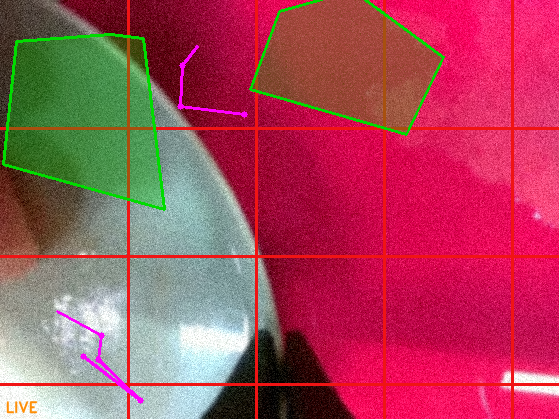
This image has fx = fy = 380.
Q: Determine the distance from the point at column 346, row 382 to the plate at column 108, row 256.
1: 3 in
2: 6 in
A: 1
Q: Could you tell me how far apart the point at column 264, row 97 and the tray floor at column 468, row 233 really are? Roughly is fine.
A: 2 in
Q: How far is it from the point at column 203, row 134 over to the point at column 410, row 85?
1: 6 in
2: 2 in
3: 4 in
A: 2
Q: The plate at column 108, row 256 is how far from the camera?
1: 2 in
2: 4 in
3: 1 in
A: 2
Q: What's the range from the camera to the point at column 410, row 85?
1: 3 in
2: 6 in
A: 1
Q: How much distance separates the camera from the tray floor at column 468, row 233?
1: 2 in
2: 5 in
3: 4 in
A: 3
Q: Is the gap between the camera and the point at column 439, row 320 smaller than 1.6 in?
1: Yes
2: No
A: 2
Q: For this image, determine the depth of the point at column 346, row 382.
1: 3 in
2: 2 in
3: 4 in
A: 3
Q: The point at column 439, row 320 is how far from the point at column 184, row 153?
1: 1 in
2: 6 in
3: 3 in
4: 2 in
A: 3
